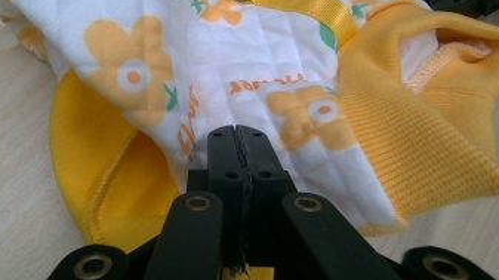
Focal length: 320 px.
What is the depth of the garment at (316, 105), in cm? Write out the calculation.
Actual span ~ 14.2 cm
Edge pixels: (54, 105), (493, 105)
Span in the image = 493 - 54 = 439 px
Distance from the camera = focal length * actual span / span in the image = 320 * 14.2 / 439 = 10.4 cm
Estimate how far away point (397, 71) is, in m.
0.112
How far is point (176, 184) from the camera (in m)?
0.098
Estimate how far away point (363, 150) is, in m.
0.094
